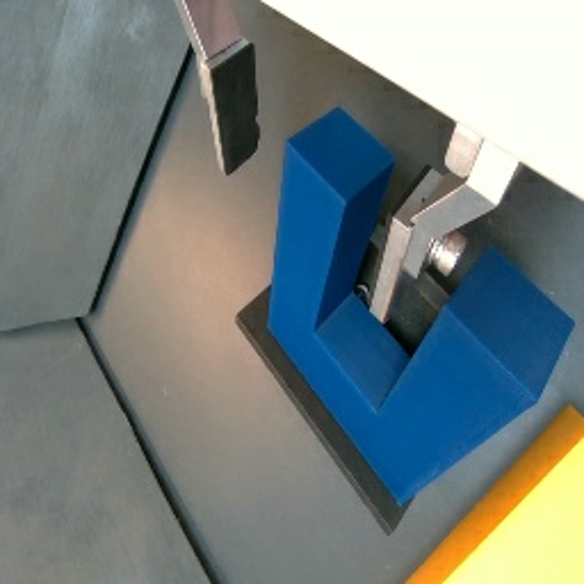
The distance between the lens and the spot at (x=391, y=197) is 8.1 in.
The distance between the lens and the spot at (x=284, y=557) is 9.6 in.
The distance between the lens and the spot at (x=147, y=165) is 12.1 in.
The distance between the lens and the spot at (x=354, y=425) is 7.0 in.
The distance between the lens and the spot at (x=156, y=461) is 11.9 in.
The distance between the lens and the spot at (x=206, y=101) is 10.6 in.
